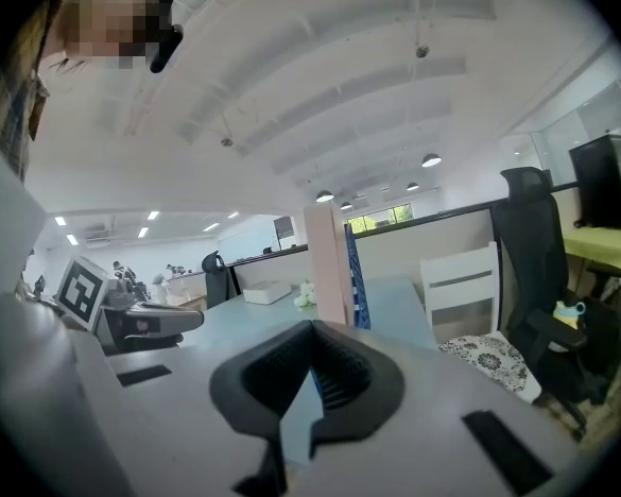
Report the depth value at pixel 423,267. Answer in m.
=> 0.61 m
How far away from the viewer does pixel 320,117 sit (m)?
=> 2.93 m
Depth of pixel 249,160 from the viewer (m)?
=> 3.90 m
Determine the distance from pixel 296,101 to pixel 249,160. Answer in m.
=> 2.07 m
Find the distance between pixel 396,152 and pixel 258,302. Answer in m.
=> 5.58 m
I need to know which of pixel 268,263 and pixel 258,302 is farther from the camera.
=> pixel 268,263
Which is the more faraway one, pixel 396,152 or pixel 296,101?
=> pixel 396,152
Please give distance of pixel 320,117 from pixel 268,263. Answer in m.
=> 3.55 m
